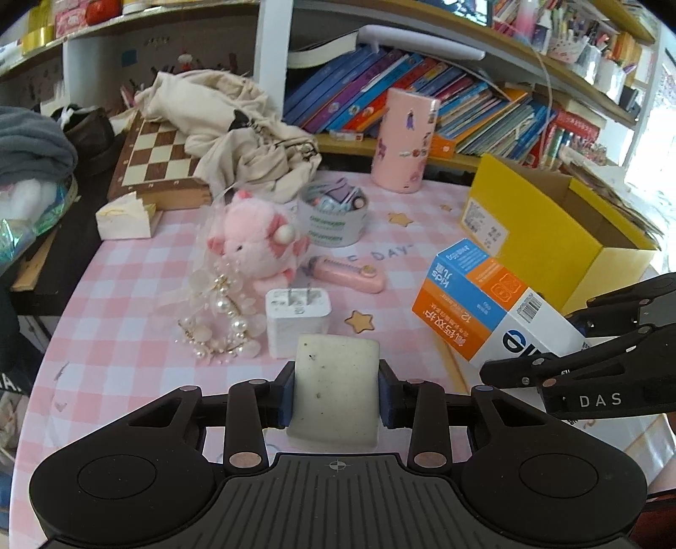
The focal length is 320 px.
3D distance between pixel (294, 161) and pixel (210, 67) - 39.4 centimeters
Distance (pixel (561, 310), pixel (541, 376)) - 20.2 centimeters
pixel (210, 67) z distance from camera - 53.9 centimeters
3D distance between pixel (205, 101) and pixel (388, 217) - 29.1 centimeters
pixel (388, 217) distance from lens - 42.2 centimeters
